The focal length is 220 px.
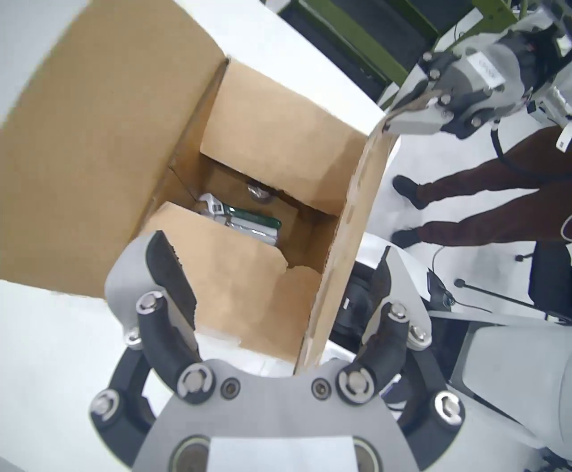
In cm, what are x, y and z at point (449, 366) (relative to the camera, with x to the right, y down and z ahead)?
(56.3, 41.9, 65.6)

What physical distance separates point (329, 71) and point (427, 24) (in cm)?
78.3

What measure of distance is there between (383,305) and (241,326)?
183mm

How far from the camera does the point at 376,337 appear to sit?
7.6cm

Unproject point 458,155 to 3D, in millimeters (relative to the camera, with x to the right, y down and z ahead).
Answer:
(1290, -594, 1448)

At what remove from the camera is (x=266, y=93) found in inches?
10.07

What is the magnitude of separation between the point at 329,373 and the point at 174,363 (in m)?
0.046

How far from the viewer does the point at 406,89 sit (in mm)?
186

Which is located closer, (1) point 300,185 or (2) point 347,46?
(1) point 300,185

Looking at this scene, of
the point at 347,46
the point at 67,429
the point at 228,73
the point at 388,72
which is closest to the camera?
the point at 228,73

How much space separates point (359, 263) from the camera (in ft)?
2.604

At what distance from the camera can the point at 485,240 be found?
0.872m

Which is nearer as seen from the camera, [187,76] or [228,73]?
[187,76]

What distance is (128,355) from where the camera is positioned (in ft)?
0.251

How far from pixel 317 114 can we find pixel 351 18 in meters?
0.756

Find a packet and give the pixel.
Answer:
(251,221)

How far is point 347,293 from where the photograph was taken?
866 mm

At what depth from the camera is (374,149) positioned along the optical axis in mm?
200
